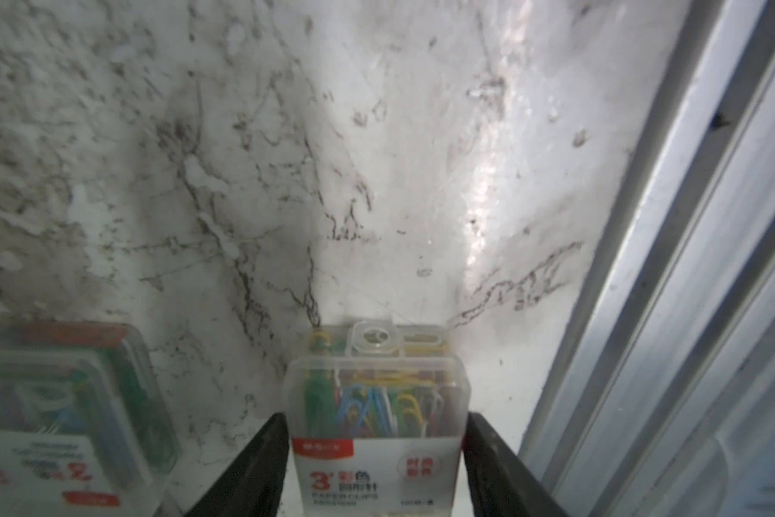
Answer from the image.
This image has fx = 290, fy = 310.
<question>What's the planar correction from the current tool axis to the metal rail at 664,268?</question>
<answer>Just 8.7 centimeters right and 4.8 centimeters up.</answer>
<question>How far should the end effector advance along its axis to be level with the metal rail at 664,268?</question>
<answer>That'd be 1.4 centimeters.</answer>
